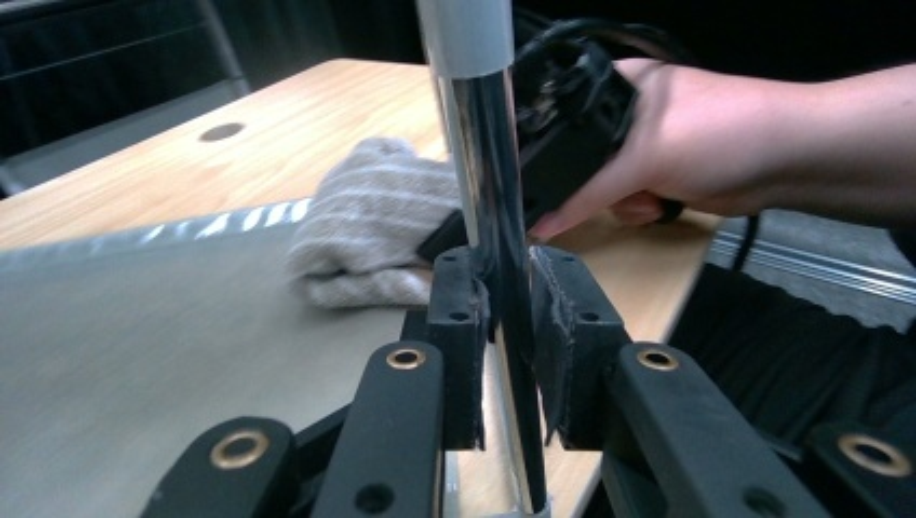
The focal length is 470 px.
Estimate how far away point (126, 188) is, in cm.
45.1
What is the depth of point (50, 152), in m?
1.385
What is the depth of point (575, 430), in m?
0.083
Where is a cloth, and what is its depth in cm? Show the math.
Pixel: (385, 197)
Edge pixels: (348, 306), (403, 140)
Size in the image = √((403 − 348)² + (306 − 140)²) = 175 px
Physical size ≈ 10.0 cm
Distance from the camera = focal length × physical size ÷ size in the image = 470 × 10.0 ÷ 175 = 26.9 cm
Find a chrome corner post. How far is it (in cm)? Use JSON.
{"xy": [465, 26], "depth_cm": 7.1}
